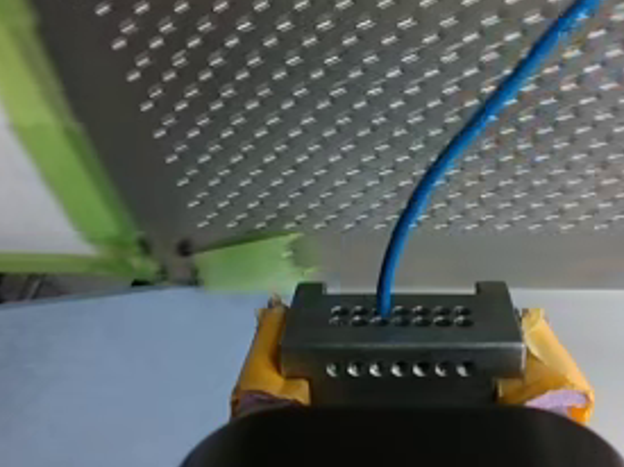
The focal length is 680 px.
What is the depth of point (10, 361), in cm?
54.1
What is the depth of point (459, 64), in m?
0.347
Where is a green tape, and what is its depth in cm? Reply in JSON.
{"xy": [253, 266], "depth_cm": 47.9}
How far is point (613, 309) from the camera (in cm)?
53.1
